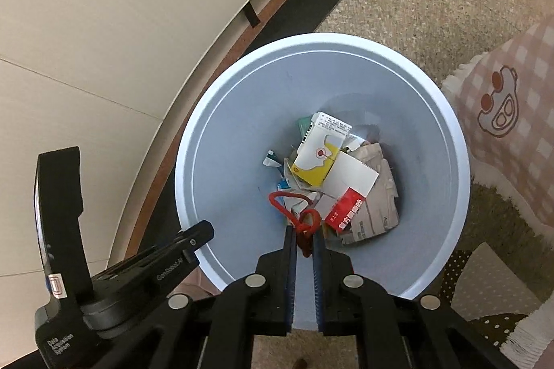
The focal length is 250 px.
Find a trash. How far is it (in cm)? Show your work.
Position in the image: (319, 148)
Edges: (304, 180), (333, 117)
Size in the image = sqrt((333 - 304)^2 + (180 - 117)^2) = 69 px
True size ≈ 9.1 cm
Depth = focal length * true size / size in the image = 250 * 9.1 / 69 = 33.0 cm
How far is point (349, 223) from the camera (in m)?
0.36
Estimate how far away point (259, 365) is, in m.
0.43
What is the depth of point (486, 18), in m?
0.39
